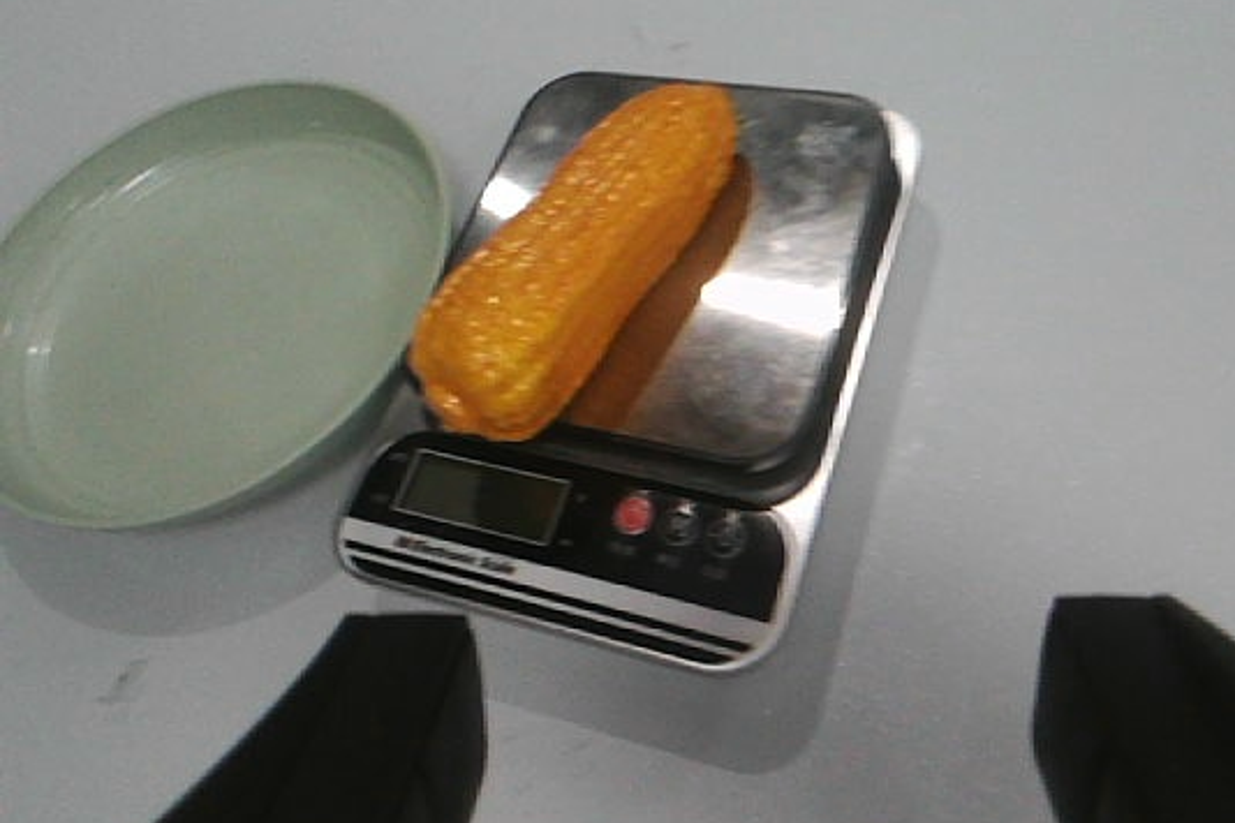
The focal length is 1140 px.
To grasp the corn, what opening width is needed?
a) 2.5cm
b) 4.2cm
b
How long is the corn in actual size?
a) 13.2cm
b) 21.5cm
a
